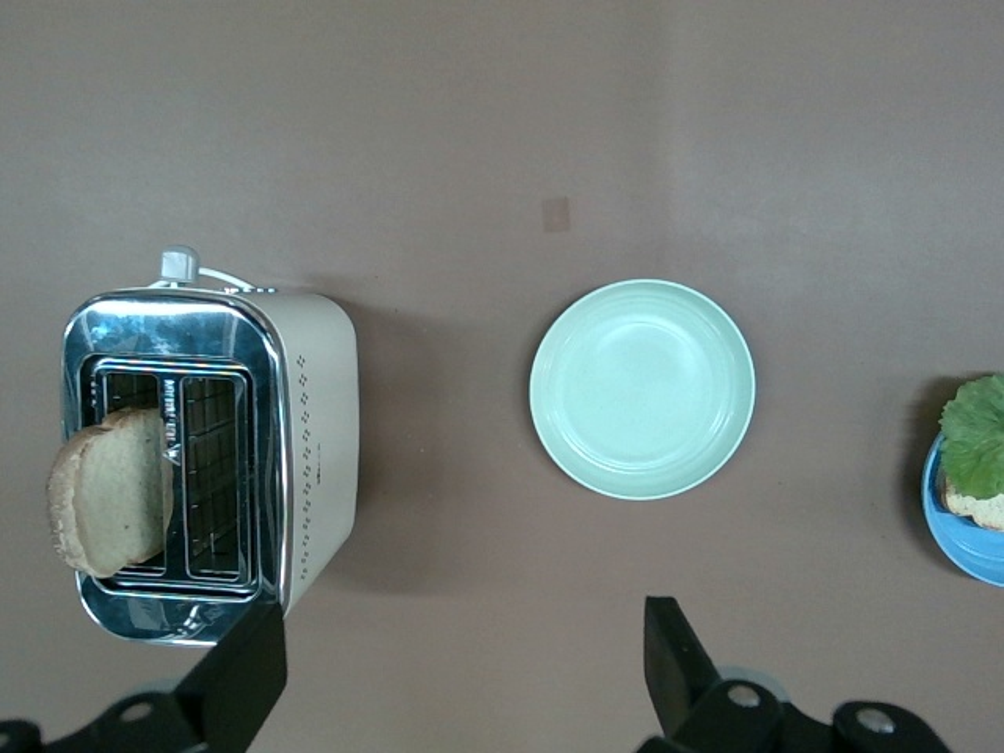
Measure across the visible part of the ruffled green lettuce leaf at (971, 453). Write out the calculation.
Physical span ≈ 9.9 cm
Opposite edges: (971, 381), (971, 496)
Span in the image = 496 - 381 = 115 px
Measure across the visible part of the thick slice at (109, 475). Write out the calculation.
Physical span ≈ 10.2 cm
Opposite edges: (109, 416), (109, 576)
Span in the image = 576 - 416 = 160 px
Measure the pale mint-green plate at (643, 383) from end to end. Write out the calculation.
Physical span ≈ 19.7 cm
Opposite edges: (531, 389), (753, 389)
Span in the image = 753 - 531 = 222 px
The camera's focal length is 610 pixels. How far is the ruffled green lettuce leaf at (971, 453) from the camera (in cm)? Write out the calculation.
Distance from the camera = focal length * physical span / span in the image = 610 * 9.9 / 115 = 52.5 cm
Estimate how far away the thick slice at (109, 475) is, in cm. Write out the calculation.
Distance from the camera = focal length * physical span / span in the image = 610 * 10.2 / 160 = 38.9 cm
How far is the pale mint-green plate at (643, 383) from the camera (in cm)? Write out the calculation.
Distance from the camera = focal length * physical span / span in the image = 610 * 19.7 / 222 = 54.1 cm
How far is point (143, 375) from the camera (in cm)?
42.1
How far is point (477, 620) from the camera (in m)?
0.603
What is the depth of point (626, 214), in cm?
54.0
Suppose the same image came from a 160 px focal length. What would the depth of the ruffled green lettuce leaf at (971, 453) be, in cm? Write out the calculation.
Distance from the camera = focal length * physical span / span in the image = 160 * 9.9 / 115 = 13.8 cm
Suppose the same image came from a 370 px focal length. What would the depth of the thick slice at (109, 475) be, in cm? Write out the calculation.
Distance from the camera = focal length * physical span / span in the image = 370 * 10.2 / 160 = 23.6 cm
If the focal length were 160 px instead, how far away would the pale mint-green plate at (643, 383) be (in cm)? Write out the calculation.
Distance from the camera = focal length * physical span / span in the image = 160 * 19.7 / 222 = 14.2 cm
